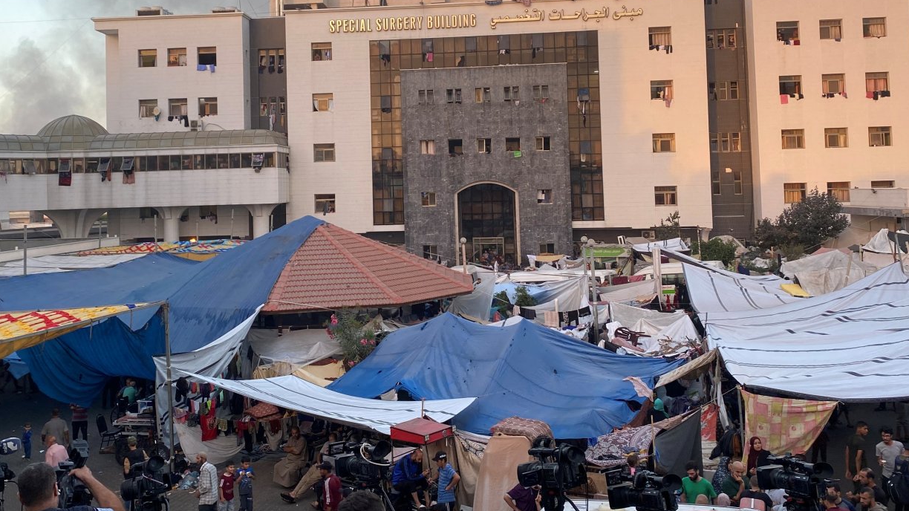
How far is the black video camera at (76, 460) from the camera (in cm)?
465.6
